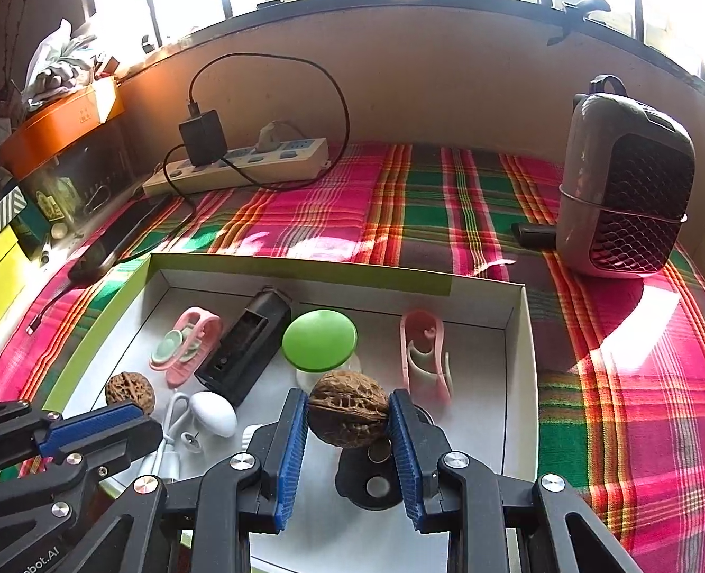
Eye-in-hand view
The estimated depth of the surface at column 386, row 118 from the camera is 38.8 cm.
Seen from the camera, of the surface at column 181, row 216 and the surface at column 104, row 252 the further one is the surface at column 181, row 216.
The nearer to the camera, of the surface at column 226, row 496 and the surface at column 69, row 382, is the surface at column 226, row 496.
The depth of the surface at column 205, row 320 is 16.9 cm.
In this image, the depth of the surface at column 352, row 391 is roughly 10.6 cm.
